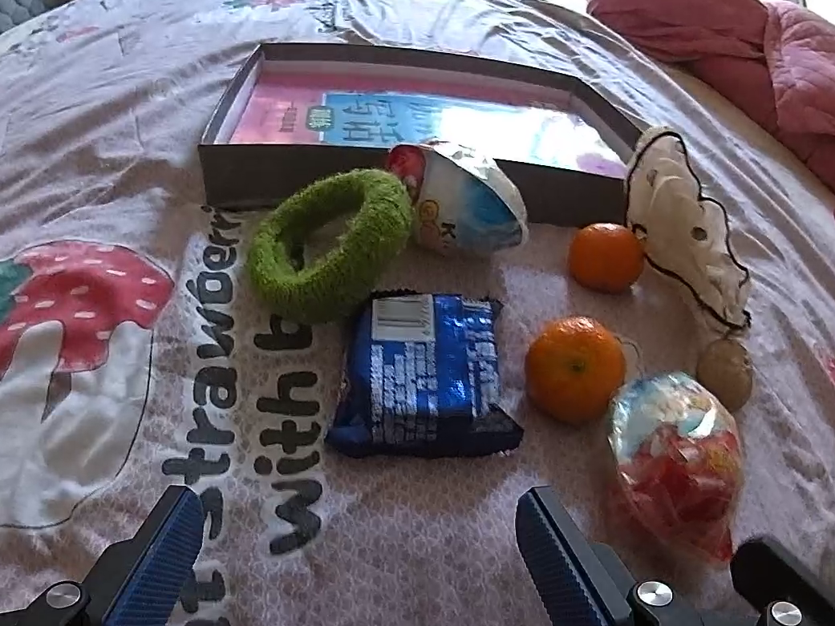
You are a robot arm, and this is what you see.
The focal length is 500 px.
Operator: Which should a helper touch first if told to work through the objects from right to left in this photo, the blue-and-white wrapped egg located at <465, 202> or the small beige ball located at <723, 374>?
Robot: the small beige ball
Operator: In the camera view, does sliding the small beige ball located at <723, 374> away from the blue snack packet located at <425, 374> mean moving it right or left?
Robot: right
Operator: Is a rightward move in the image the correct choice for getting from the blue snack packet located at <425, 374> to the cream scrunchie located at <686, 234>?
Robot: yes
